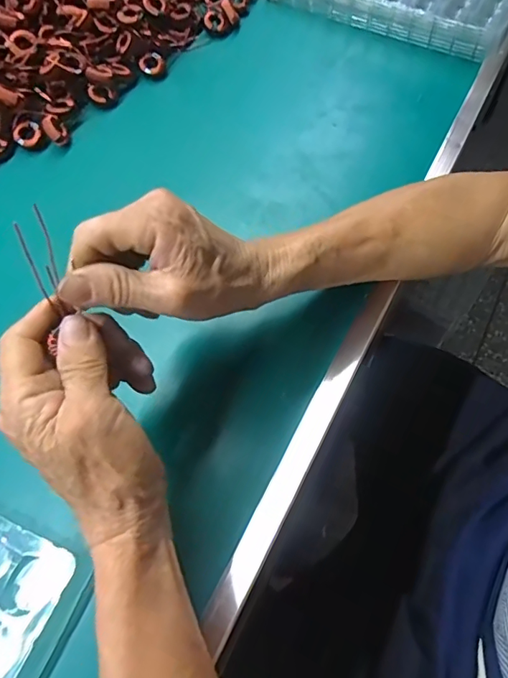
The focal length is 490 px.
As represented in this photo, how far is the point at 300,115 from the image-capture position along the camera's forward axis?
47.9 cm

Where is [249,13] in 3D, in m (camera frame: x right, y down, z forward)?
(-0.004, -0.395, 0.557)

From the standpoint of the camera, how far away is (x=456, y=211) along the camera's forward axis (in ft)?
1.12

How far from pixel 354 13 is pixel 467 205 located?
32.2 cm

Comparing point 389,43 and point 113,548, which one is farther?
point 389,43

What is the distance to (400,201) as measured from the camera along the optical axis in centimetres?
34.4

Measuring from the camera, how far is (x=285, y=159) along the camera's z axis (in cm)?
45.3

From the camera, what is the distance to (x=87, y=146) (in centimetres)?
49.3

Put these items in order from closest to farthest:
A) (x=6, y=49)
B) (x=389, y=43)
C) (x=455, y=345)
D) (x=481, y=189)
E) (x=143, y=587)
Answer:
(x=143, y=587) < (x=481, y=189) < (x=6, y=49) < (x=389, y=43) < (x=455, y=345)

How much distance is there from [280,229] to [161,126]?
17.7 cm

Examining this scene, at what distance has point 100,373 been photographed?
0.892 ft

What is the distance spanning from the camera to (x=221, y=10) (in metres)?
0.53

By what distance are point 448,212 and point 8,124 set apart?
16.62 inches

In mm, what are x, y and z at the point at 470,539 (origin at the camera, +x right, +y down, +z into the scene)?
(187, 168, 418)

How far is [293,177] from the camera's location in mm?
444

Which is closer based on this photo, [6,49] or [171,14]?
[6,49]

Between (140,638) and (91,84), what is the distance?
0.48 m

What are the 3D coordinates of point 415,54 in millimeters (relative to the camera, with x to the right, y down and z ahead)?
(181, -320, 500)

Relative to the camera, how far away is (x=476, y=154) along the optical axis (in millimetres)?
1666

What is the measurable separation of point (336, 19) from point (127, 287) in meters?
0.46

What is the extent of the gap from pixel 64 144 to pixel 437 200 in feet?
1.19

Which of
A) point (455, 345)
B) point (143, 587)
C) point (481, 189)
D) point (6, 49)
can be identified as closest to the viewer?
point (143, 587)

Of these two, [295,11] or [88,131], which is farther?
[295,11]
